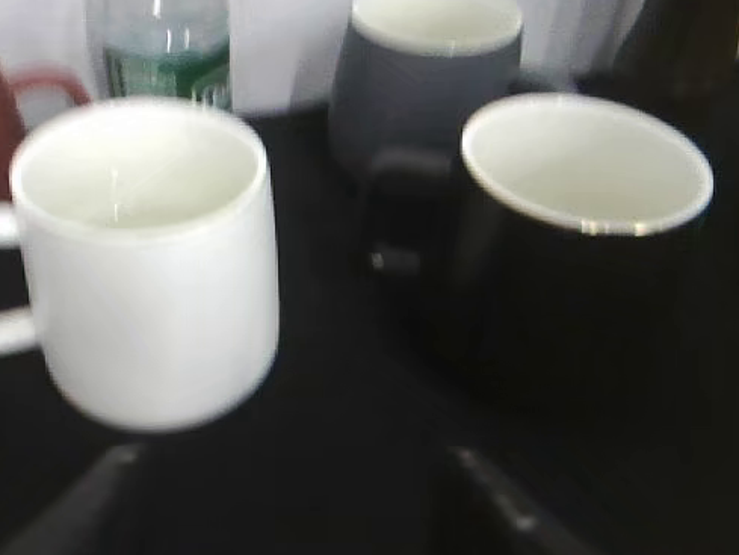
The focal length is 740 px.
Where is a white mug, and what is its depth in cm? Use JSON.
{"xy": [186, 301], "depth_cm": 22.3}
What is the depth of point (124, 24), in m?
0.314
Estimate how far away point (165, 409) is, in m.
0.248
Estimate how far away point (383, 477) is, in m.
0.245
